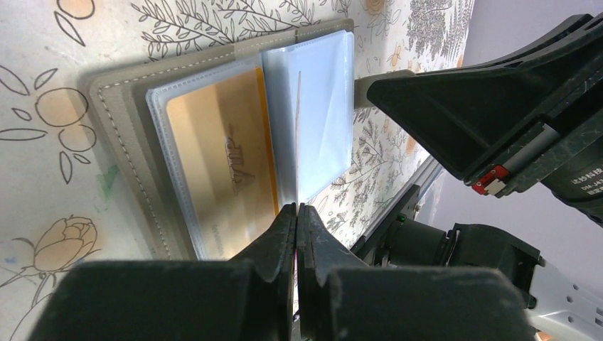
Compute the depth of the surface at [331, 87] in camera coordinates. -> From the viewpoint of this photo, the surface at [331, 87] is 181 millimetres away.
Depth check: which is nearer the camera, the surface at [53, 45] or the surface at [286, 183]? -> Out of the surface at [53, 45] and the surface at [286, 183], closest to the camera is the surface at [53, 45].
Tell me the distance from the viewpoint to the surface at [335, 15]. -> By my estimate, the surface at [335, 15] is 187 millimetres from the camera.
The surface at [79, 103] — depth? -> The depth of the surface at [79, 103] is 91 millimetres.
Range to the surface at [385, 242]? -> The surface at [385, 242] sits 372 millimetres from the camera.
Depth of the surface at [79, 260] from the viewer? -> The distance between the lens and the surface at [79, 260] is 103 millimetres.
